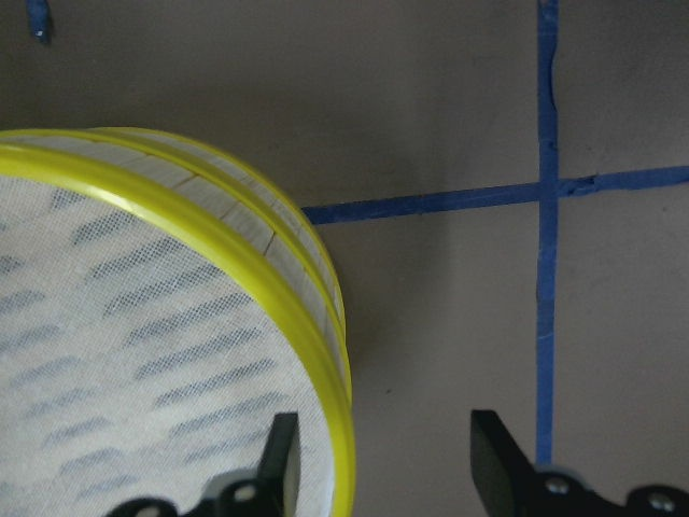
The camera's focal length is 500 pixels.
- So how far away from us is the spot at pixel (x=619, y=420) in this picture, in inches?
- around 12.0 inches
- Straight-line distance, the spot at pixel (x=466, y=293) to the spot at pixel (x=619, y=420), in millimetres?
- around 130 millimetres
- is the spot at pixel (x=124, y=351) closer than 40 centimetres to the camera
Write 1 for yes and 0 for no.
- 1
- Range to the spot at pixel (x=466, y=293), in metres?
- around 0.280 metres
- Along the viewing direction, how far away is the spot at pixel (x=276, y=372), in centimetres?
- around 19.5 centimetres
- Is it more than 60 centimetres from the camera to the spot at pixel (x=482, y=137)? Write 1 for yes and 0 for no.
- 0
